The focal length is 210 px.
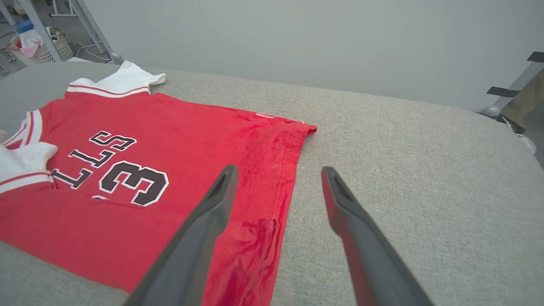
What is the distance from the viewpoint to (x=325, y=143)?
0.274m

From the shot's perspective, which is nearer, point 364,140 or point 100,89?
point 364,140

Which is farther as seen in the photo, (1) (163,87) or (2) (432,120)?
(1) (163,87)

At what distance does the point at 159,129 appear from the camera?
28.7 cm

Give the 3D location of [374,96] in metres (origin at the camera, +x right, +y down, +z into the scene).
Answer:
(0.180, -0.097, 0.357)

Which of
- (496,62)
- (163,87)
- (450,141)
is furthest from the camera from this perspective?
(496,62)

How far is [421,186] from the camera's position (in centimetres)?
23.4

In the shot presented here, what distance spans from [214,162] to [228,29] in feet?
1.457

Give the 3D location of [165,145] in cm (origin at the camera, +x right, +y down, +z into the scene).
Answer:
(-13.6, -0.9, 27.0)

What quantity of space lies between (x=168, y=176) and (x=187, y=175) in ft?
0.074

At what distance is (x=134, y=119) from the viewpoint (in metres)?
0.301

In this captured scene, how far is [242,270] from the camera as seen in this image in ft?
0.550

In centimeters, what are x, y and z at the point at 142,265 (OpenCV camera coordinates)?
(-11.5, 10.3, 18.5)

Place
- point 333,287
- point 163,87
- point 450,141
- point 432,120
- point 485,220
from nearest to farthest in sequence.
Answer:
point 333,287 → point 485,220 → point 450,141 → point 432,120 → point 163,87

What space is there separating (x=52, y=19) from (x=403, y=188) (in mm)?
3060

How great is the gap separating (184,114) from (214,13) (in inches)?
14.28

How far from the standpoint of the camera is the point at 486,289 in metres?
0.174

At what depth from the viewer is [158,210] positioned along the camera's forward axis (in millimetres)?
216

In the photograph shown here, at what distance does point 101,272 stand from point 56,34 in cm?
165.2

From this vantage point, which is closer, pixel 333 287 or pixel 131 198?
pixel 333 287

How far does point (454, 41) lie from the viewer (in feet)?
1.380

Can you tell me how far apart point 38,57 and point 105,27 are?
3.034ft

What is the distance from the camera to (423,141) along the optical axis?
0.915 feet
